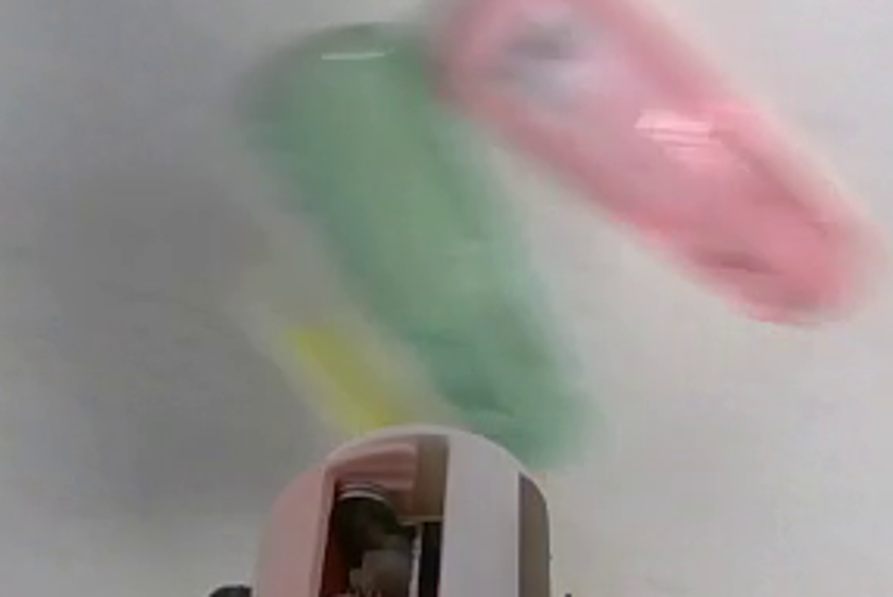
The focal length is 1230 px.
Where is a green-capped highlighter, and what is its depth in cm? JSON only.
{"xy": [370, 160], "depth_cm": 18.9}
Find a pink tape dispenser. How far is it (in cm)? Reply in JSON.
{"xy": [557, 57], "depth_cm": 19.3}
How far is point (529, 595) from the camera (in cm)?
13.2
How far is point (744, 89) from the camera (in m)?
0.200
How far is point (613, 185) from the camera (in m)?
0.207
